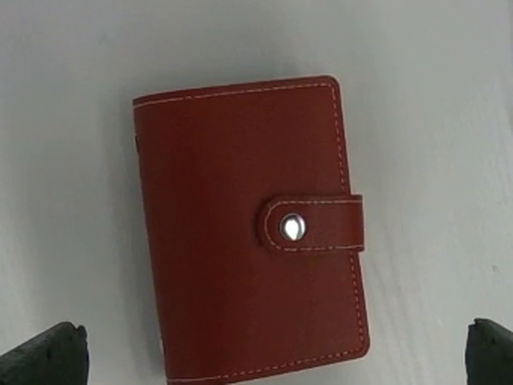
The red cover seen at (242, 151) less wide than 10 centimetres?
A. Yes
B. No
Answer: A
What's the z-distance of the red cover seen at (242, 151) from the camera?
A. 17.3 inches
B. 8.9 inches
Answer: B
